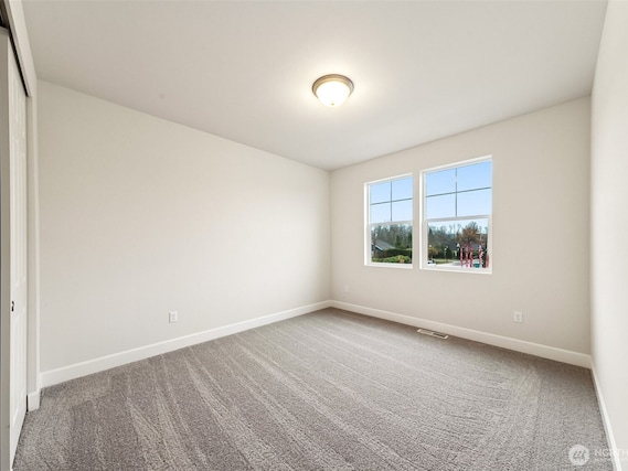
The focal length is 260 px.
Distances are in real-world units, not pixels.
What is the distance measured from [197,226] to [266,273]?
47.4 inches

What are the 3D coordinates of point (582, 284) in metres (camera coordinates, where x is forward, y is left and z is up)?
(2.51, -2.59, -0.47)

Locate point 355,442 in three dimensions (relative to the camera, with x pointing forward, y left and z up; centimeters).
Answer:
(161, -26, -127)

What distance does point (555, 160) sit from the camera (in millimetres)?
2638

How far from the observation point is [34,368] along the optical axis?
77.1 inches

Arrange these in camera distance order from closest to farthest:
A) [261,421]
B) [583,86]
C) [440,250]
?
[261,421] → [583,86] → [440,250]

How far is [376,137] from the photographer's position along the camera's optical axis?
3.42 m

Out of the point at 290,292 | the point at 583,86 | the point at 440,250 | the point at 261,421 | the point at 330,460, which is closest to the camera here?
the point at 330,460

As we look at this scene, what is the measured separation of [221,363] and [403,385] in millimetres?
1745

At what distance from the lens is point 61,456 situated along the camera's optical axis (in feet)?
5.09

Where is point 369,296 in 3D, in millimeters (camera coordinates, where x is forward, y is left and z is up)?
(4295, -908, -994)

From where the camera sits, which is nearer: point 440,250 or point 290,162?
point 440,250

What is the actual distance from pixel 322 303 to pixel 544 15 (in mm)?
4244

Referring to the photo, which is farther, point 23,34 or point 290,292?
point 290,292

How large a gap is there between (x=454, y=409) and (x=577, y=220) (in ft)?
7.17

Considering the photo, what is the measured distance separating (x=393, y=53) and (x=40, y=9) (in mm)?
2271

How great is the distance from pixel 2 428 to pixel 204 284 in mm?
2073

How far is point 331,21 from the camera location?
1.67 m

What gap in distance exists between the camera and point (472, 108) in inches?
106

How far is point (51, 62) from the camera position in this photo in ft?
6.73

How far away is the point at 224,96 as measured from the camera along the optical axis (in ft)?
8.19

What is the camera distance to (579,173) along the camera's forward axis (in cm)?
250

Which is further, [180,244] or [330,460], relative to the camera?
[180,244]
